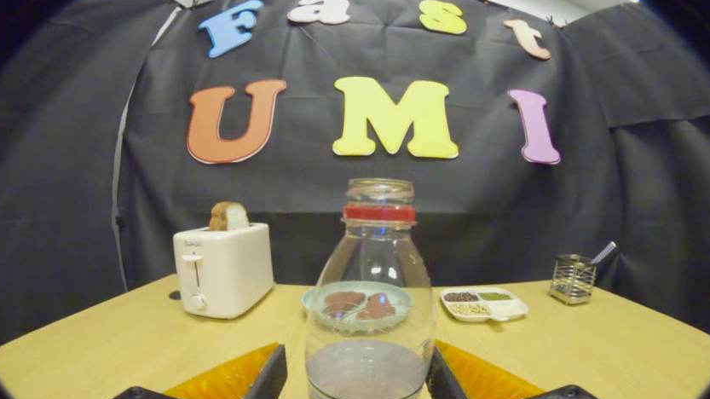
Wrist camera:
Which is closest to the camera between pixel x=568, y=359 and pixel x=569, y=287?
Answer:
pixel x=568, y=359
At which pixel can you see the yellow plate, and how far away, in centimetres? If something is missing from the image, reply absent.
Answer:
absent
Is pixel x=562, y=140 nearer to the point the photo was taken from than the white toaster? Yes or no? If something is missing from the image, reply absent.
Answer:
no
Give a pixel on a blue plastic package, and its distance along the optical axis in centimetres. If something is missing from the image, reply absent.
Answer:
absent
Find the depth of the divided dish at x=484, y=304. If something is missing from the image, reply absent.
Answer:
approximately 42.5 cm
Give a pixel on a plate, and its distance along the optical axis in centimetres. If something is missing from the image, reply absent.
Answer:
x=357, y=303, 10.2 cm
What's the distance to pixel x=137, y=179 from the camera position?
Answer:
approximately 73.2 cm
